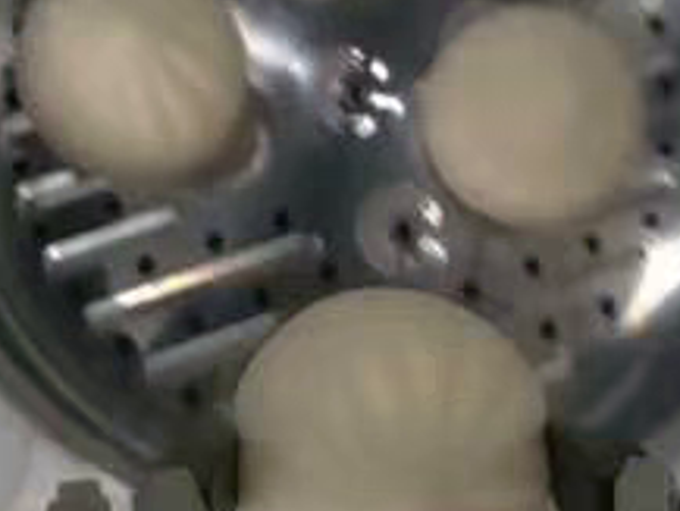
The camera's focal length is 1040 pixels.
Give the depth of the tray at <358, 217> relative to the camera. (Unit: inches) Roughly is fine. Roughly 14 inches.
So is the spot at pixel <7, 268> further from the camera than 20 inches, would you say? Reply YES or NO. NO
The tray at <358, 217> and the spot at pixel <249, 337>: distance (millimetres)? Close to 55 millimetres.
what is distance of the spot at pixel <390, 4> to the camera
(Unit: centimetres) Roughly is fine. I'd say 36 centimetres.
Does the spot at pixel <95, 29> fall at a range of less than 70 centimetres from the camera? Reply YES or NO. YES
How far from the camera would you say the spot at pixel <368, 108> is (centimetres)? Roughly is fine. Depth: 36 centimetres.
